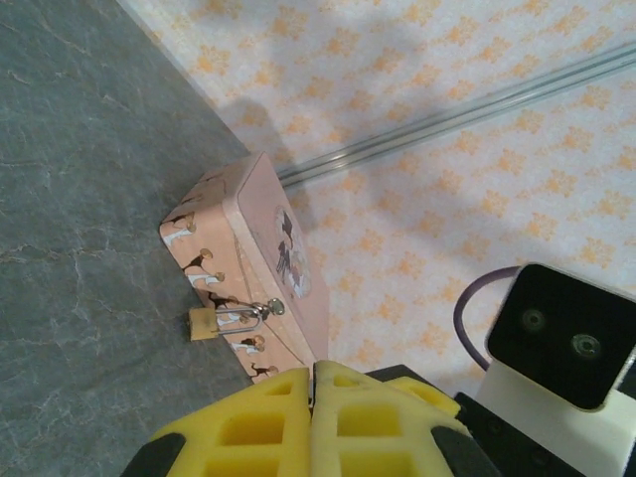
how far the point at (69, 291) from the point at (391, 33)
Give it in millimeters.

around 568 mm

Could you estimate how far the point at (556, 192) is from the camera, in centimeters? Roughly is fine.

around 72 cm

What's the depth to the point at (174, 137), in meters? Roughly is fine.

around 0.46 m

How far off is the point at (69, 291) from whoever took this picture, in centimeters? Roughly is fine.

around 26 cm

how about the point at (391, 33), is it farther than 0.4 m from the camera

yes

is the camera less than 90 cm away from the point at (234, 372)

yes

